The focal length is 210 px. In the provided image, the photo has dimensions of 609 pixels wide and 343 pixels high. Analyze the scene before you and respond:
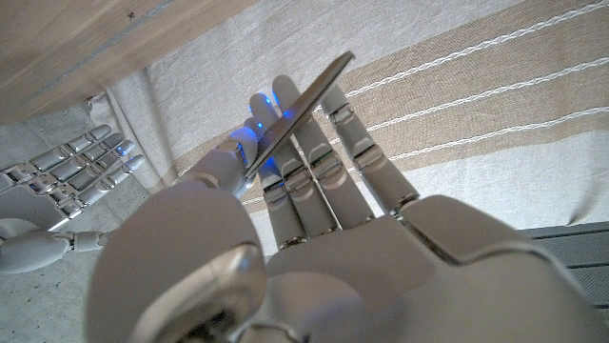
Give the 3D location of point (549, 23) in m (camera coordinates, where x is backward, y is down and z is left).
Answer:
(-0.456, -0.302, -0.536)

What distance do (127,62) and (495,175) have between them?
1.053 meters

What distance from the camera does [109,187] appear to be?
1.054 feet

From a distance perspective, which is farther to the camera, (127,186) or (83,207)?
(127,186)

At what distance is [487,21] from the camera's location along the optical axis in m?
0.474

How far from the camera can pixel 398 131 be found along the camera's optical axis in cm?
62.5

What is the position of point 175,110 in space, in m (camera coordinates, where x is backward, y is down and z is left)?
(-0.723, -0.205, 0.423)

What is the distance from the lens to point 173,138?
2.560 feet

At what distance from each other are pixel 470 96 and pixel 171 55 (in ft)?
2.754

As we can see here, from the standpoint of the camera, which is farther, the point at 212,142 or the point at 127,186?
the point at 127,186

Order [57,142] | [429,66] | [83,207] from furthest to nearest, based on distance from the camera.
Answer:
[57,142]
[429,66]
[83,207]

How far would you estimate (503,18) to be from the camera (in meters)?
0.466

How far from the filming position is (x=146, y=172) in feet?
2.874

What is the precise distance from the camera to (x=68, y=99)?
614 mm

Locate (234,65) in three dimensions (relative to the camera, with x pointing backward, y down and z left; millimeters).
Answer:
(-617, -297, 190)

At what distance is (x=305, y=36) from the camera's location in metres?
0.551

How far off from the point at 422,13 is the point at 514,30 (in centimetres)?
20.1

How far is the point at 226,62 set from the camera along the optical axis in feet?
2.021

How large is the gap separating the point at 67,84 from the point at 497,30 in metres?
0.988

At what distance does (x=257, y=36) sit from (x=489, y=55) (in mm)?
573

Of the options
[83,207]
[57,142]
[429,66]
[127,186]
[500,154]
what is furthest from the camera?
[127,186]

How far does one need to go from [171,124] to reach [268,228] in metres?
0.523

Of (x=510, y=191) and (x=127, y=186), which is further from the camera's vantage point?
(x=127, y=186)
